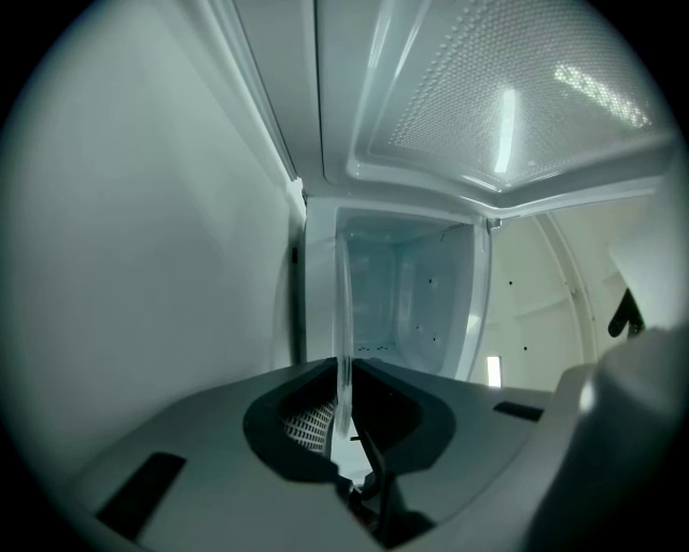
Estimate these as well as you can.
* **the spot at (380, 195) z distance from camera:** 135 millimeters
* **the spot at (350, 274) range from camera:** 401 millimeters
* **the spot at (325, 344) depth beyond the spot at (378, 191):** 31 millimeters
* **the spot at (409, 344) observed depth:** 355 millimeters
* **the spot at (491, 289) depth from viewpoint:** 171 millimeters
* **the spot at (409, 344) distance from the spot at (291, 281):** 321 millimeters
